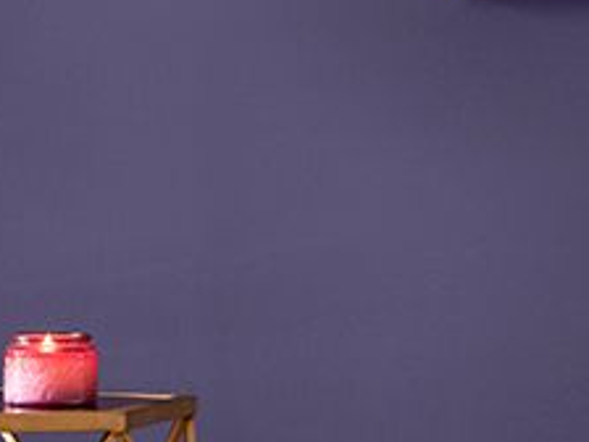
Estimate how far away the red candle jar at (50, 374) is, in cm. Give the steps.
Opposite edges: (2, 369), (99, 369)
Real span ≈ 9.7 cm
Span in pixels = 99 - 2 = 97 px
Focal length ≈ 2260 px
Distance = focal length * real span / span in pixels = 2260 * 9.7 / 97 = 226.0 cm
